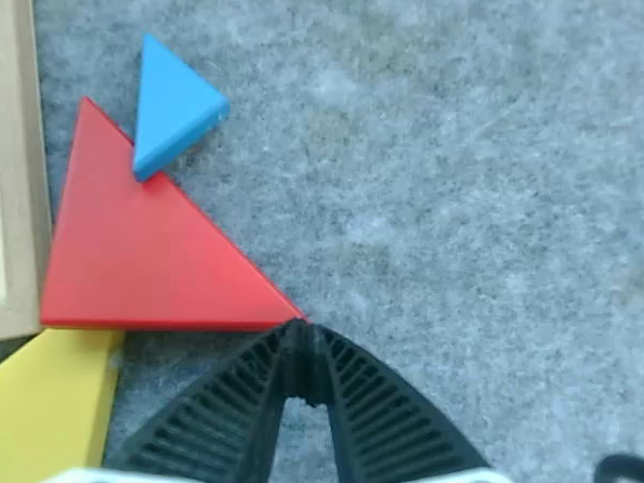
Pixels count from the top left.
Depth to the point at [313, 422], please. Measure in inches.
Around 5.1 inches.

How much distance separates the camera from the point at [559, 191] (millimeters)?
Around 131 millimeters.

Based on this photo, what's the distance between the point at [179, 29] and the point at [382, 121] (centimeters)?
Around 6.9 centimeters.

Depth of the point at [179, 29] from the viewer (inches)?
Around 5.9 inches.

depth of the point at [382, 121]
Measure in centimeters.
Around 13.9 centimeters.

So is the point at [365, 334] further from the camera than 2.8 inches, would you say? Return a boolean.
True

